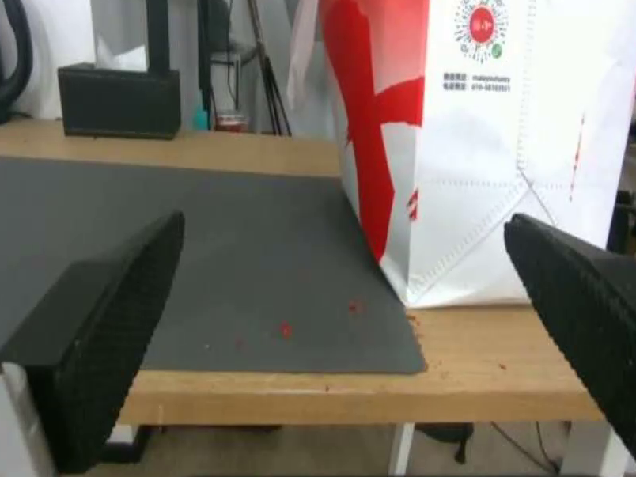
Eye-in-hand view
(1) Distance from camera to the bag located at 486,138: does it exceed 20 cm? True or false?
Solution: True
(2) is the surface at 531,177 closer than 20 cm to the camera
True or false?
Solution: False
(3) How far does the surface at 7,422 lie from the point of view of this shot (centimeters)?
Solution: 6.1 cm
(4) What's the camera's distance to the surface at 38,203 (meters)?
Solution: 0.471 m
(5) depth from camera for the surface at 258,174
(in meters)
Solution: 0.643 m
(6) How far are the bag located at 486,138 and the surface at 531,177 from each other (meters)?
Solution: 0.050 m
